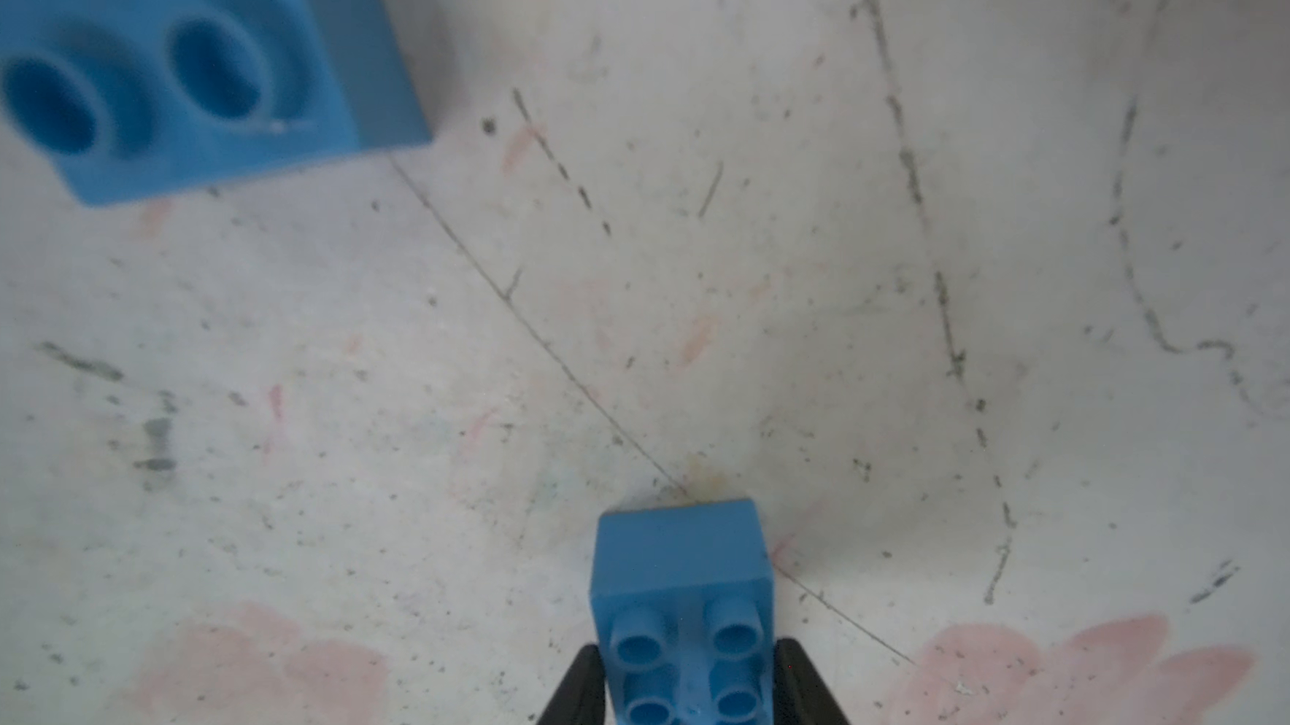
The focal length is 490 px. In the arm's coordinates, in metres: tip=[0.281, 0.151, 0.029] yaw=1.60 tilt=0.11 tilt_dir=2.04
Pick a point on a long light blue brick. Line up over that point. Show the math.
Long light blue brick: at (680, 556)
Going straight down, the gripper lands at: (686, 673)
Offset right in the image ≈ 0.000 m
Offset up in the image ≈ 0.024 m
Image right, in the arm's axes = (cos(yaw), sin(yaw)) = (cos(1.60), sin(1.60)) = (-0.029, 1.000)
Image up, in the arm's axes = (-sin(yaw), cos(yaw)) = (-1.000, -0.029)
Move = offset right * image right + offset up * image up = 0.000 * (-0.029, 1.000) + 0.024 * (-1.000, -0.029) = (-0.024, -0.001) m
Target = tip + move = (0.281, 0.151) + (-0.024, -0.001) = (0.257, 0.150) m
Length of the move = sqrt((-0.024)^2 + (-0.001)^2) = 0.024 m
Lined up before the move (within 0.02 m)? 0.024 >= 0.02, so no
